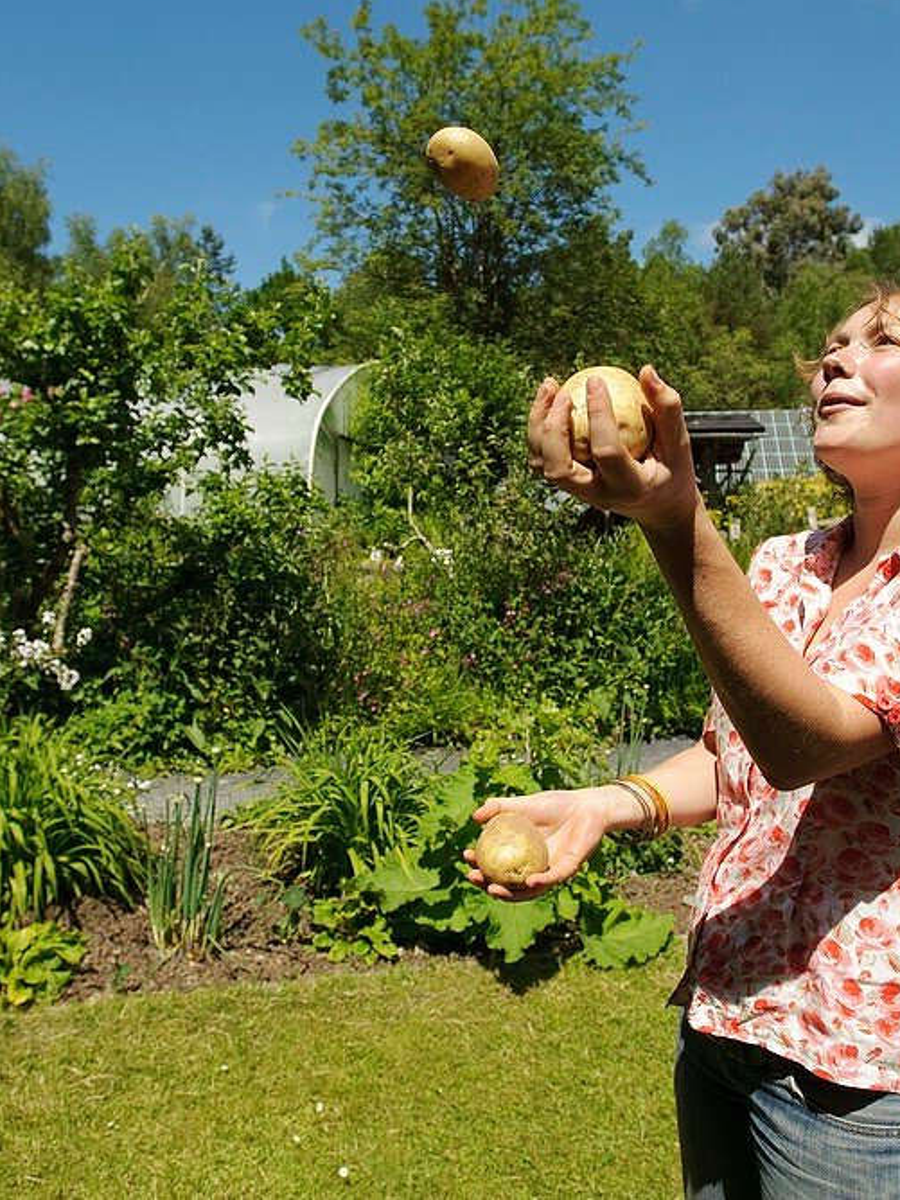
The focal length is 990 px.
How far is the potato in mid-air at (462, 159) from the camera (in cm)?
183.3
